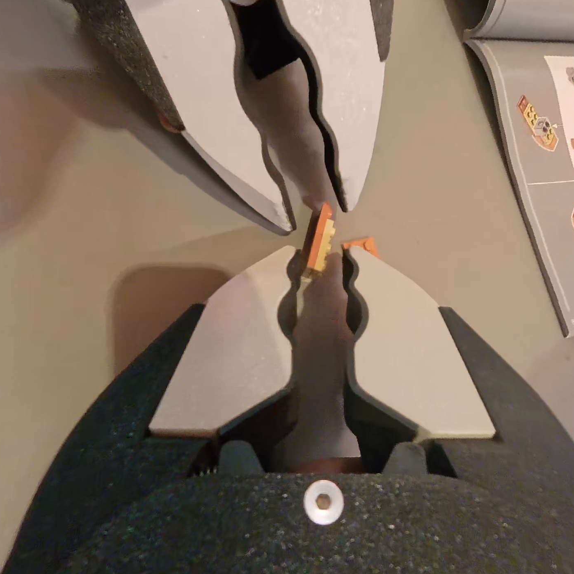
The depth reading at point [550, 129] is 7 in.
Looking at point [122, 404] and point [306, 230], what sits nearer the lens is point [122, 404].
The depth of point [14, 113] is 6 in.
